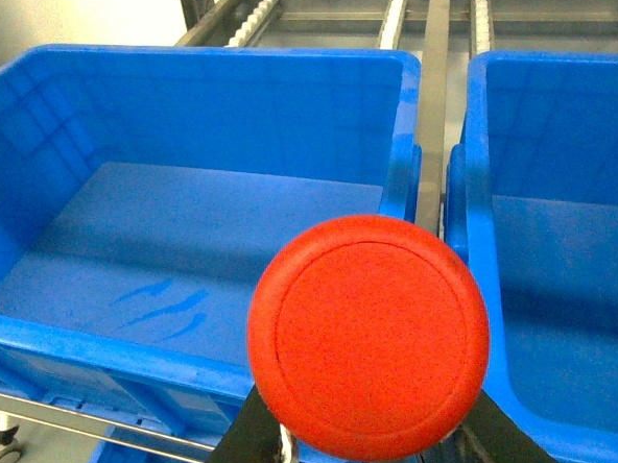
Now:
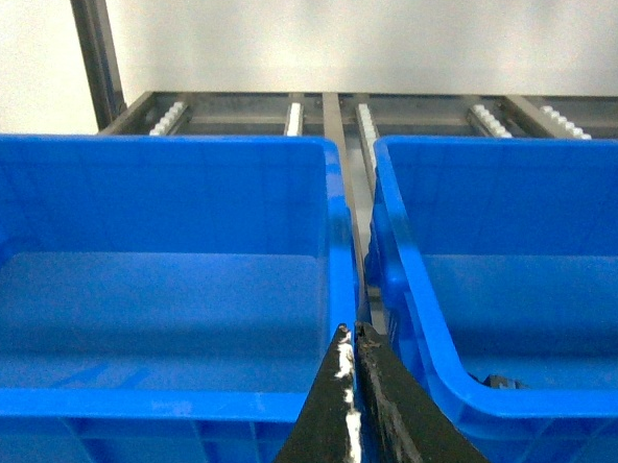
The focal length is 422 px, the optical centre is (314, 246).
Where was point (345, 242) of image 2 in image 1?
[399, 198]
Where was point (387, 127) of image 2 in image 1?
[508, 25]
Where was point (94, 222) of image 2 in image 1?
[167, 137]
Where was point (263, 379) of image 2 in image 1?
hidden
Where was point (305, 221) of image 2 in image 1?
[379, 150]
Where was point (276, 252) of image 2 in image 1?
[346, 181]
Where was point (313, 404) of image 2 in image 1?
on the gripper
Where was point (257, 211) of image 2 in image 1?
[327, 135]
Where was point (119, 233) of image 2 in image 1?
[190, 149]
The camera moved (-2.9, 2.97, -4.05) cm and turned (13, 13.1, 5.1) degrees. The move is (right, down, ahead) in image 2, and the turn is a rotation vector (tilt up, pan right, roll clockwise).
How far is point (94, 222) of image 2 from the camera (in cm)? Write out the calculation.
Same point in image 1: (167, 137)
Lens distortion: small
Corrected for the turn = (167, 137) rotated by (-13, -13.1, -5.1) degrees = (48, 248)
Parallax in x = 48 - 94 = -46 px
Pixels from centre = 48 - 314 = -266 px
Depth = (focal length * move right - pixels from centre * move ahead) / parallax = (422 * (-2.9) - (-266) * (-4.05)) / (-46) = (-1223.8 - 1077.3) / (-46) = -2301.1 / (-46) = 50.0 cm
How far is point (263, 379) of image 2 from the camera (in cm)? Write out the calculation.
Same point in image 1: hidden, so can't triangulate
Estimated depth ≈ 39.9 cm
